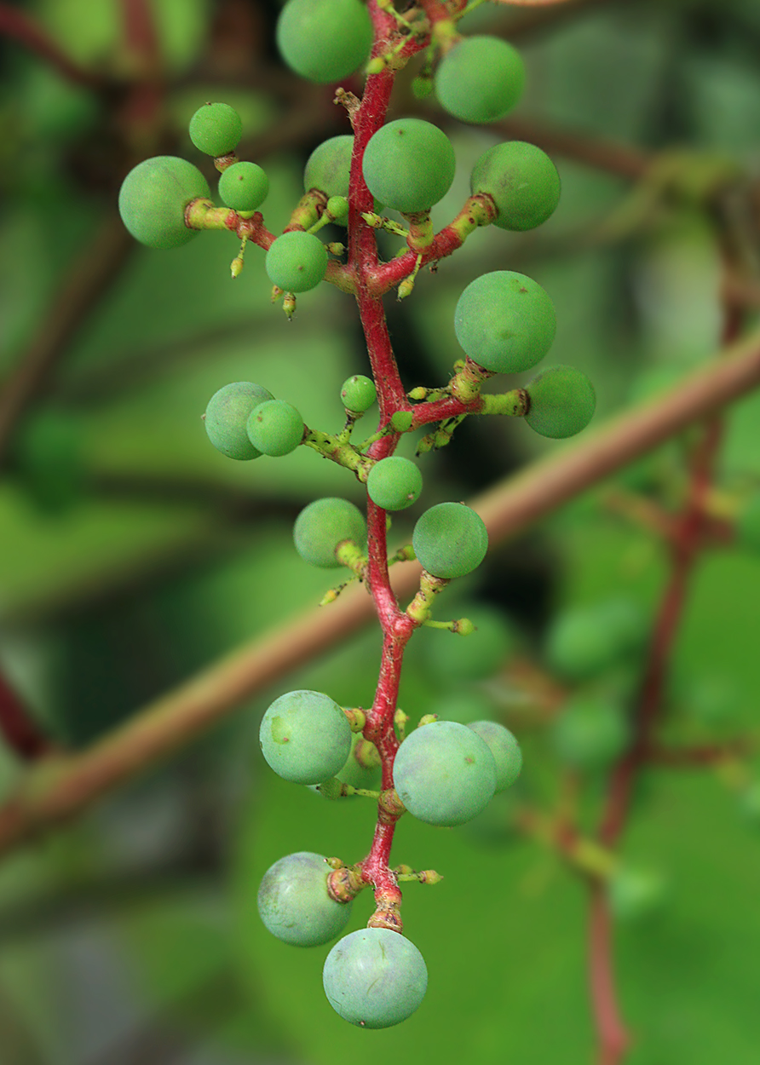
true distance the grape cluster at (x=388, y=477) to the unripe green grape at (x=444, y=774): 3 cm
